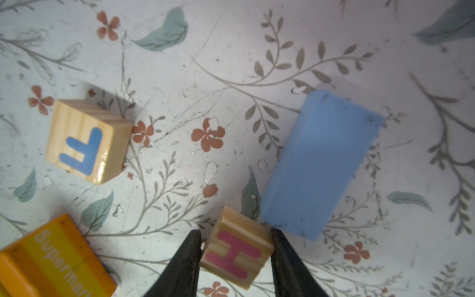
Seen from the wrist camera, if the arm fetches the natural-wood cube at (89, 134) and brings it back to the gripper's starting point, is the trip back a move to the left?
No
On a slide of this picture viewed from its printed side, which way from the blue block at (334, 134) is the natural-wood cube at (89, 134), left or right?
Left
